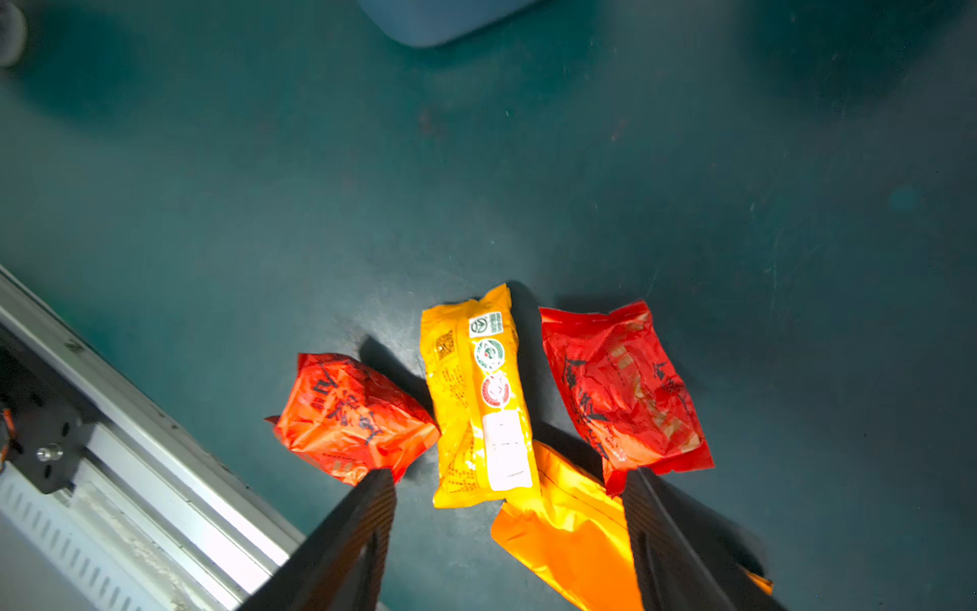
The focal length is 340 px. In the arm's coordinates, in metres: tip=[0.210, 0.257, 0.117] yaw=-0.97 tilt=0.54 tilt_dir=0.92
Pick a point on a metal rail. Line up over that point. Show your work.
Metal rail: at (132, 423)
Going straight down, the gripper lands at: (529, 421)
Gap right in the picture ≈ -0.287 m
Gap up in the picture ≈ -0.025 m
Picture right, in the arm's axes = (cos(yaw), sin(yaw)) = (cos(-0.97), sin(-0.97)) = (0.565, -0.825)
Picture up, in the arm's axes = (-sin(yaw), cos(yaw)) = (0.825, 0.565)
Move = gap right × picture right + gap up × picture up = -0.287 × (0.565, -0.825) + (-0.025) × (0.825, 0.565) = (-0.183, 0.223) m
Target = tip + move = (0.210, 0.257) + (-0.183, 0.223) = (0.027, 0.480) m
Length of the move = √((-0.183)² + 0.223²) = 0.288 m
Already lined up (within 0.02 m)? 0.288 ≥ 0.02, so no
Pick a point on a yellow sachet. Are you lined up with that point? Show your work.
Yellow sachet: at (478, 396)
Going straight down, the gripper lands at: (529, 421)
Gap right in the picture ≈ -0.026 m
Gap up in the picture ≈ 0.010 m
Picture right, in the arm's axes = (cos(yaw), sin(yaw)) = (cos(-0.97), sin(-0.97)) = (0.565, -0.825)
Picture up, in the arm's axes = (-sin(yaw), cos(yaw)) = (0.825, 0.565)
Move = gap right × picture right + gap up × picture up = -0.026 × (0.565, -0.825) + 0.010 × (0.825, 0.565) = (-0.006, 0.027) m
Target = tip + move = (0.210, 0.257) + (-0.006, 0.027) = (0.204, 0.284) m
Length of the move = √((-0.006)² + 0.027²) = 0.028 m
Lined up (within 0.02 m)? 0.028 ≥ 0.02, so no
